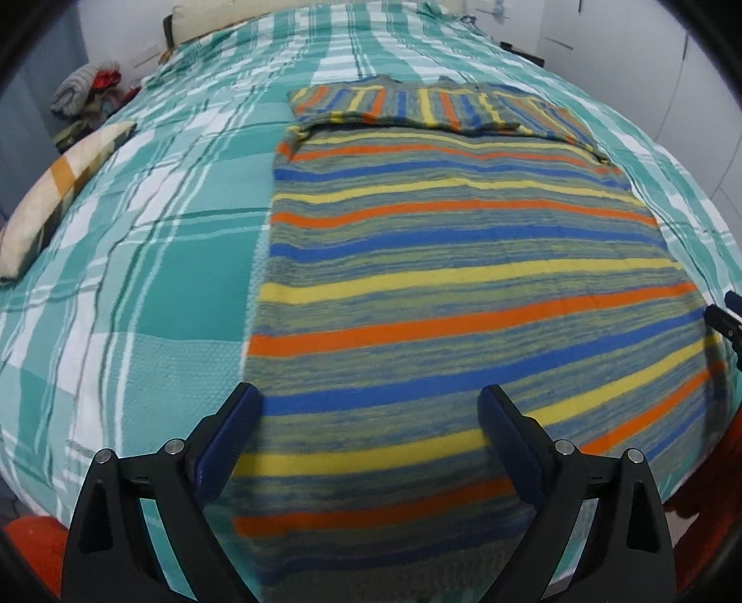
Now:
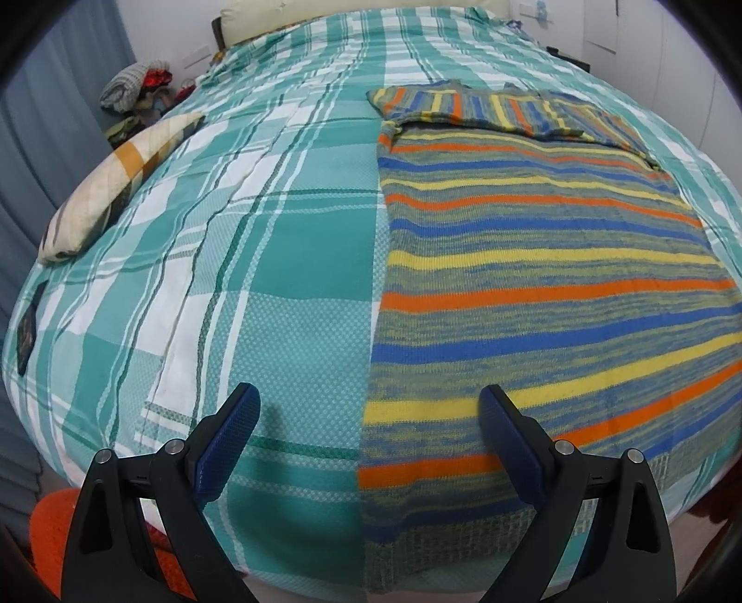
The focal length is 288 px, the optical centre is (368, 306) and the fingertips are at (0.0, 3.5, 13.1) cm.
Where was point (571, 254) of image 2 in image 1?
[482, 273]
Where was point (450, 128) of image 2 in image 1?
[363, 128]
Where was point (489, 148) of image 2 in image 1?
[401, 148]
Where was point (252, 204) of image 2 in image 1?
[149, 231]
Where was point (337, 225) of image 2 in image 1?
[219, 253]
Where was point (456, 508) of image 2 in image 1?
[341, 559]
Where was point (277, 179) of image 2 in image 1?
[176, 200]
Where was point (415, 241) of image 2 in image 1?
[292, 269]
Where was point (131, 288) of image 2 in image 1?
[55, 321]
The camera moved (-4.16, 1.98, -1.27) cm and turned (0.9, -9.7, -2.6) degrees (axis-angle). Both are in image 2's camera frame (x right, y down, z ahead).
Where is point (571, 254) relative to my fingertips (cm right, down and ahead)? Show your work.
Match in image 1: (482, 273)
Lens distortion: too large to triangulate
Estimated depth ≈ 14.2 cm
Right of the camera ≈ 12.5 cm
Down from the camera ≈ -3.2 cm
From the fingertips = (right, down, depth) − fingertips = (12.5, -3.2, 14.2) − (0.0, 3.5, 13.1) = (12.5, -6.7, 1.1) cm
Would the fingertips close on that exact spot? no
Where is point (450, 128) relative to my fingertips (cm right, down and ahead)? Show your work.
Match in image 1: (363, 128)
Lens distortion: too large to triangulate
Estimated depth ≈ 24.2 cm
Right of the camera ≈ 8.3 cm
Down from the camera ≈ -18.1 cm
From the fingertips = (right, down, depth) − fingertips = (8.3, -18.1, 24.2) − (0.0, 3.5, 13.1) = (8.3, -21.6, 11.1) cm
Would the fingertips close on that exact spot? no
